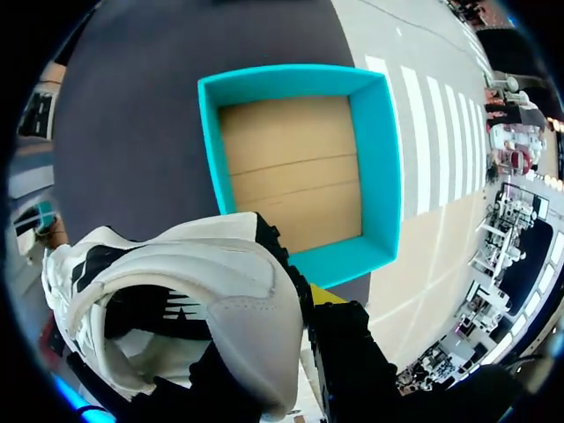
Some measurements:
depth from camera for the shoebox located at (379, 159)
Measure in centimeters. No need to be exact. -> roughly 32 cm
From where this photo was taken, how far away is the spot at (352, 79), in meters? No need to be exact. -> roughly 0.25 m
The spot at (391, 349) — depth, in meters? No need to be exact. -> roughly 2.54 m
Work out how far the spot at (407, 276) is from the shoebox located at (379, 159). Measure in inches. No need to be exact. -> roughly 82 in
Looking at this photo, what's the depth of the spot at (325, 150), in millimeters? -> roughly 379 mm
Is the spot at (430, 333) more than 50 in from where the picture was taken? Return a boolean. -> true
